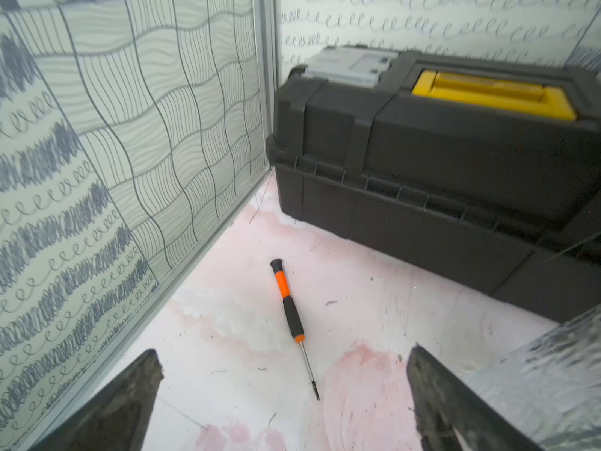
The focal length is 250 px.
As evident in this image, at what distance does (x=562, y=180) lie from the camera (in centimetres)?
20.2

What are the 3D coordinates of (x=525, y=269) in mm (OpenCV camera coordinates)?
(216, 39, 260)

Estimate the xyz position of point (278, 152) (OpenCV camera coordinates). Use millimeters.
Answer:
(-28, -84, 303)

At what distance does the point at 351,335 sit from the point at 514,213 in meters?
0.18

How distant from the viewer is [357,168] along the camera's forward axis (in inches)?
10.56

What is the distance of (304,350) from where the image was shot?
25.6 cm

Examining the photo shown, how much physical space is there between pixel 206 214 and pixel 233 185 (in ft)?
0.28

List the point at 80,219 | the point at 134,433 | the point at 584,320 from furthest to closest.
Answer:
the point at 80,219 → the point at 584,320 → the point at 134,433

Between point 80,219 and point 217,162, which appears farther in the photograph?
point 217,162

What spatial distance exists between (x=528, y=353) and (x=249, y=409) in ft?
0.69

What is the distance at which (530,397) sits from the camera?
0.531 ft

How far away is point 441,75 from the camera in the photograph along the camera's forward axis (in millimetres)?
271

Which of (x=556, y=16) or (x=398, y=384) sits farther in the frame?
(x=556, y=16)

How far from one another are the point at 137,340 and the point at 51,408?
0.380 feet

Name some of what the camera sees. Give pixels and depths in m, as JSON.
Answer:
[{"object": "small screwdriver", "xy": [287, 300], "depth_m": 0.286}, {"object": "black toolbox", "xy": [435, 163], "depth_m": 0.236}]

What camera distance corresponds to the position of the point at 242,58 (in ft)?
1.27

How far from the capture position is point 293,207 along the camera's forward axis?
0.36 meters

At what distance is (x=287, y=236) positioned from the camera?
1.193 ft
